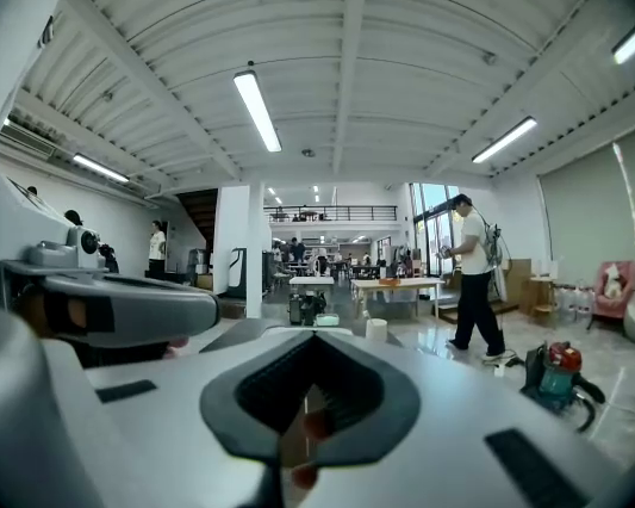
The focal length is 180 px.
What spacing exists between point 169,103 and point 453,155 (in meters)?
3.61

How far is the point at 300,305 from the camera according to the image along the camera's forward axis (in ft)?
3.08

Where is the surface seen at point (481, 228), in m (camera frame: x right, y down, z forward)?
(1.550, -0.216, 1.337)

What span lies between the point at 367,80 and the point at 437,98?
2.604 feet

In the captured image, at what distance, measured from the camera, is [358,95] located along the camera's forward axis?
140.0 cm

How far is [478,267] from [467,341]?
81.3cm

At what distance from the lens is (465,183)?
2.70 metres

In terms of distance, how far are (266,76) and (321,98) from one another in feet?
1.91

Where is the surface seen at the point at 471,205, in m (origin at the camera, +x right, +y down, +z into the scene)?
(1.560, -0.463, 1.456)

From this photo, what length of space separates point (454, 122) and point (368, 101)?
1.15 meters

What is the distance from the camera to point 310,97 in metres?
1.43

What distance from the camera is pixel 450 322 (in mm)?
2195

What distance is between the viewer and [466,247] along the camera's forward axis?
56.04 inches

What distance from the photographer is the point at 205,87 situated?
3.734ft

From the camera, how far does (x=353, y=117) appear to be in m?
1.71

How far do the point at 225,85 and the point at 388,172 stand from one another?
266.7 cm

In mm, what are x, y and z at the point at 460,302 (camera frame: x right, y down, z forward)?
(1499, 529, 1586)

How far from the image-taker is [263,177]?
2726 mm
